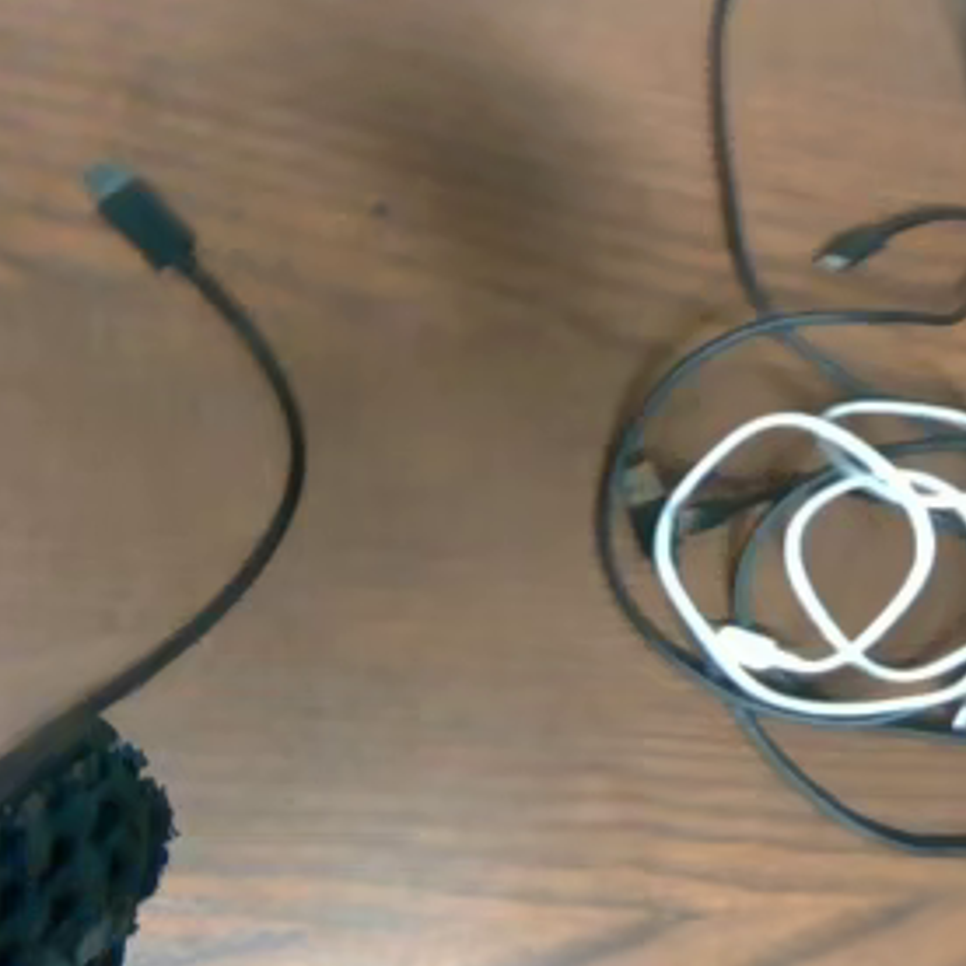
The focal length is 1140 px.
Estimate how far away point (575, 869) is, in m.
0.337
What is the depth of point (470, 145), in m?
0.400
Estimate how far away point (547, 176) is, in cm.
40.6
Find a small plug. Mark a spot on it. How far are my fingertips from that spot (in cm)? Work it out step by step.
Where the fingertips would meet: pixel (642, 777), depth ~ 9.5 cm
Small plug: pixel (134, 211), depth ~ 35.3 cm
Forward = object depth - fingertip depth = 35.3 - 9.5 = 25.8 cm
Right of the fingertips ~ -16.1 cm
Down from the fingertips ~ -8.5 cm
Total distance = sqrt(forward**2 + right**2 + down**2) = sqrt(25.8**2 + (-16.1)**2 + (-8.5)**2) = 31.6 cm
